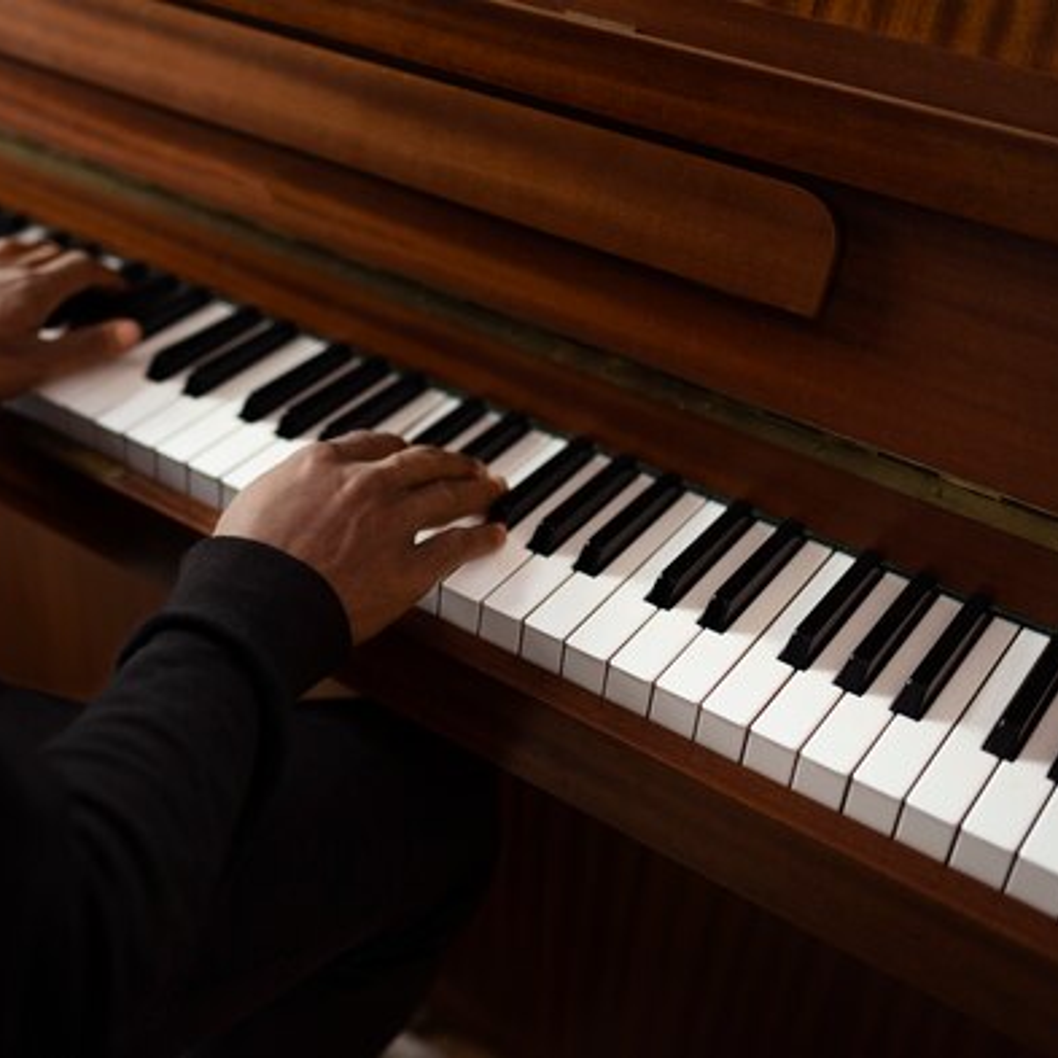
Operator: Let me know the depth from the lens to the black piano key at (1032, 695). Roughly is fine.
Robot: Approximately 1.20 m.
